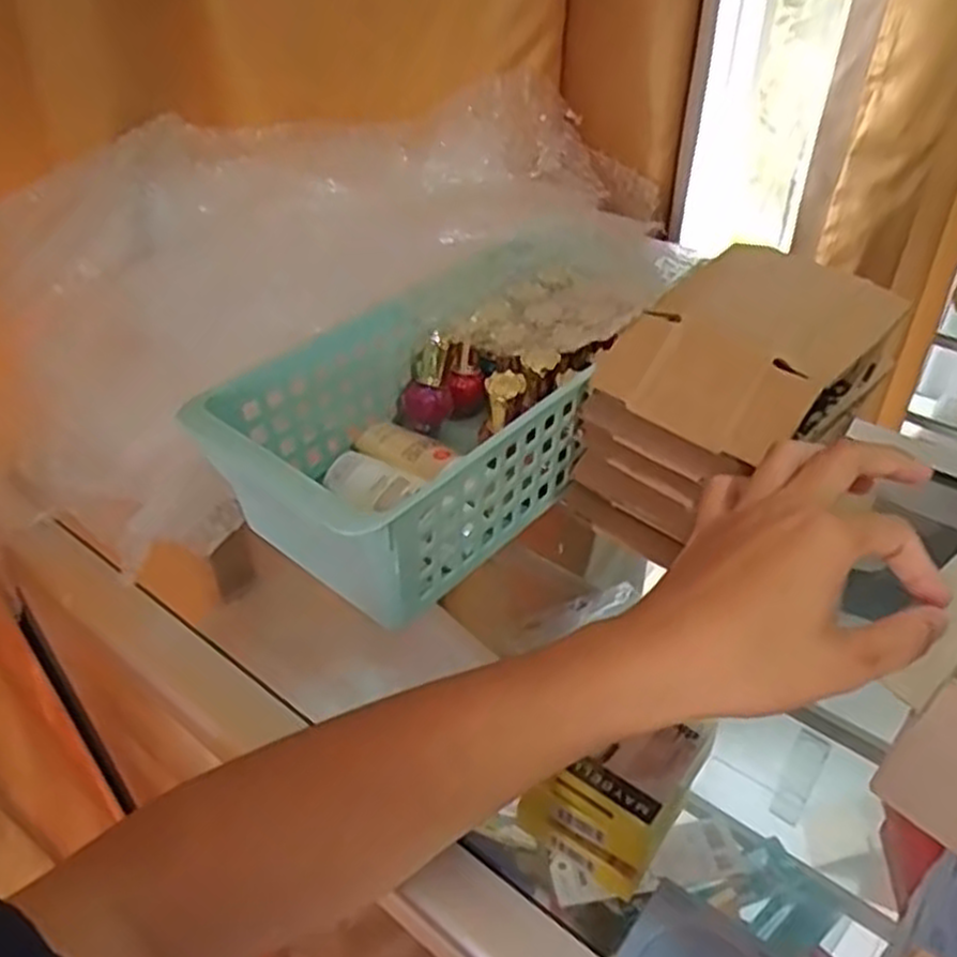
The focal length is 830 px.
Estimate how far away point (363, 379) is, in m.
0.425
